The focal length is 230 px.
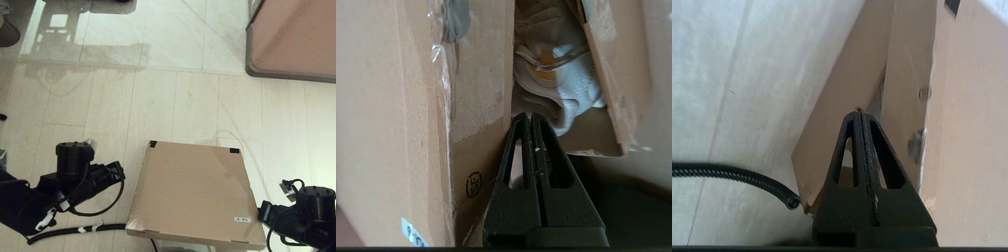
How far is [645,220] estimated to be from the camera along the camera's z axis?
0.344 meters

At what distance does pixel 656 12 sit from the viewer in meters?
0.216

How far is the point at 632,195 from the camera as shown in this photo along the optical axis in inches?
14.66

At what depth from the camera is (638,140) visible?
334 millimetres

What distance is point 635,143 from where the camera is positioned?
1.114ft

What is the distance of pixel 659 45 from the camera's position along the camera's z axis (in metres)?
0.234

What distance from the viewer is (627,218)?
0.350m

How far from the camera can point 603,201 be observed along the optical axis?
37.7cm

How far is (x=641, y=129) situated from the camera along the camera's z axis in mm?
318
